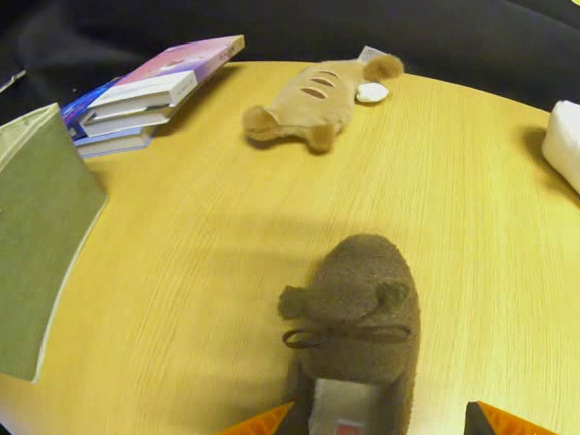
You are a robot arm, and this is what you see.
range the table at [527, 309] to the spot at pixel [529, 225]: 11.8 cm
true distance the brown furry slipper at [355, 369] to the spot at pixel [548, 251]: 25.6 cm
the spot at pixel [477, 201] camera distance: 32.2 cm
